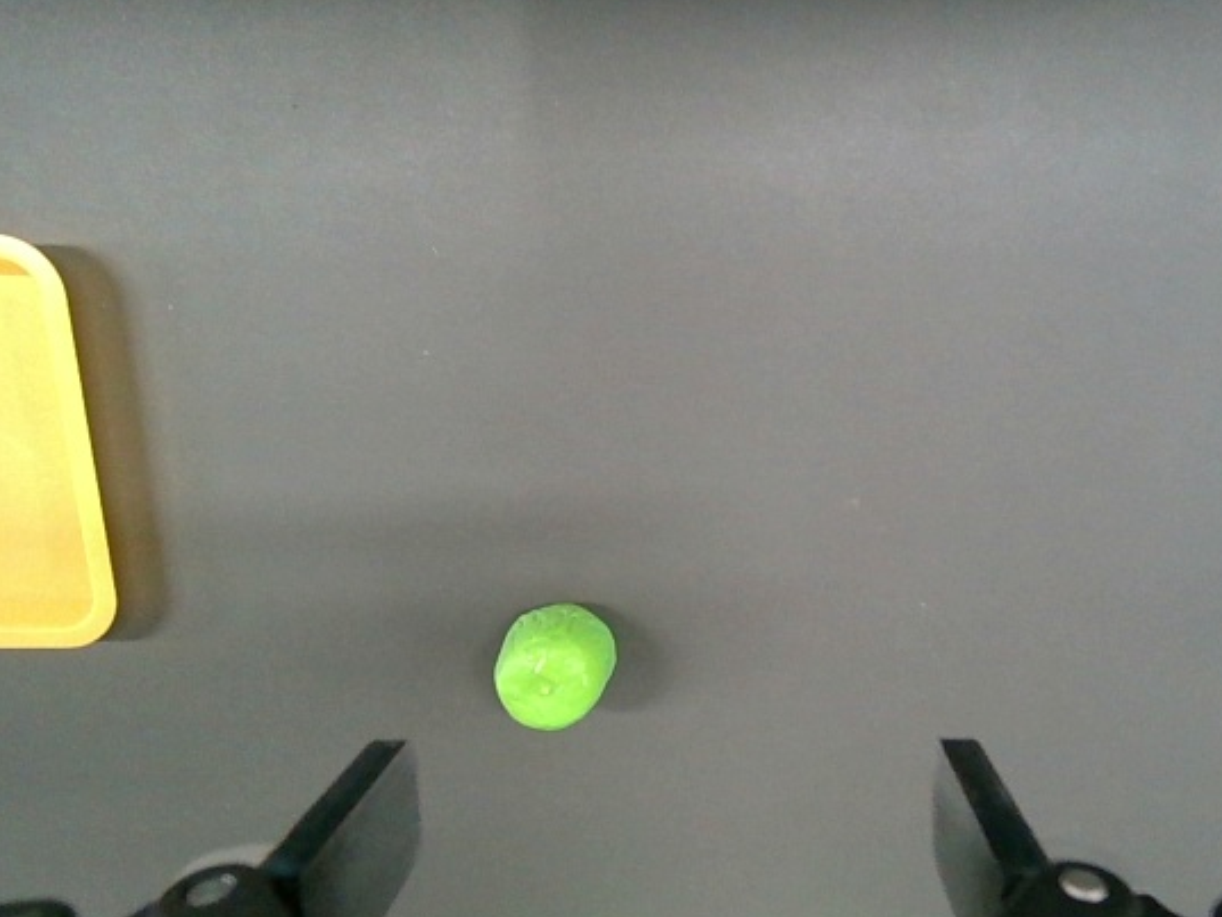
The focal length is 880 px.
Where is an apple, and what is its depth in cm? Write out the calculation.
Location: (554, 667)
Endpoints: (524, 724), (583, 606)
Size in pixels = sqrt((583 - 524)^2 + (724 - 606)^2) = 132 px
Real size ≈ 8.2 cm
Distance from the camera = focal length * real size / size in pixels = 880 * 8.2 / 132 = 54.7 cm
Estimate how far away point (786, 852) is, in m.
0.637
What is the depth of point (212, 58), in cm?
52.2
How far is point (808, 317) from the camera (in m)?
0.553
